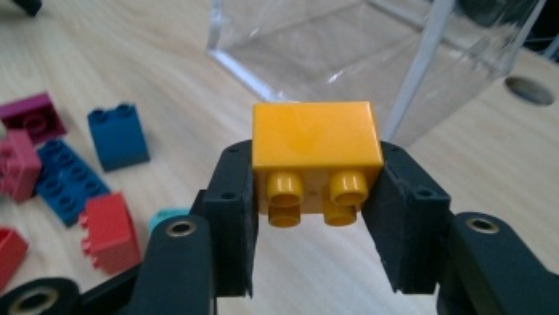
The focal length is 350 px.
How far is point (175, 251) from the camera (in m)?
0.06
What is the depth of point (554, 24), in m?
1.73
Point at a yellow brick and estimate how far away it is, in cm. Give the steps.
Location: (317, 153)
Edges: (252, 165), (383, 162)
Size in pixels = √((383 - 252)² + (165 - 162)²) = 131 px
True size ≈ 3.2 cm
Distance = focal length × true size / size in pixels = 350 × 3.2 / 131 = 8.5 cm
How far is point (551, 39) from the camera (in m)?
1.72
